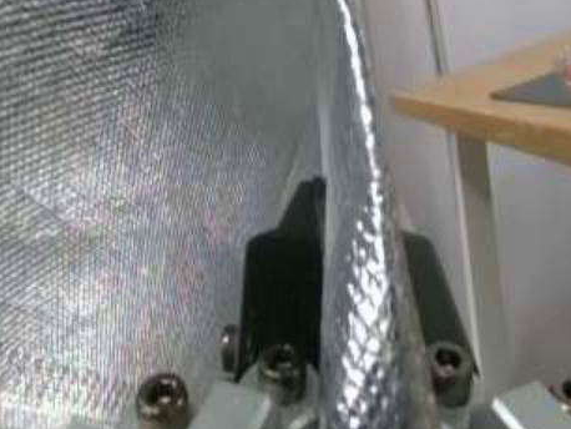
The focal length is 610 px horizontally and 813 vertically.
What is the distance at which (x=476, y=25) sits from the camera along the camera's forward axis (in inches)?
52.94

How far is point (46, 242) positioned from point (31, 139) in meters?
0.02

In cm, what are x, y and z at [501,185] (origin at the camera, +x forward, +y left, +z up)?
(141.5, -50.5, 5.0)

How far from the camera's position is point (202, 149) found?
0.600ft

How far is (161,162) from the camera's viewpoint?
0.18m

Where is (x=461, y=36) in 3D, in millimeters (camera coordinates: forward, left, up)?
(1346, -393, 296)

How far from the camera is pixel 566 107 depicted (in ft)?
1.66

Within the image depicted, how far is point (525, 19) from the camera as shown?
1350 mm

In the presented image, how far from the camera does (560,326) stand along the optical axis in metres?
1.47

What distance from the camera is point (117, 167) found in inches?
7.27

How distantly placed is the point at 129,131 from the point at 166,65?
19 millimetres

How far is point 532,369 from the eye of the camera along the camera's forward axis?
58.35 inches

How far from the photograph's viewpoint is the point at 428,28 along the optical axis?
4.433 ft

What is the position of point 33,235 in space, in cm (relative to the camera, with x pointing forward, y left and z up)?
(18.0, 7.5, -0.5)
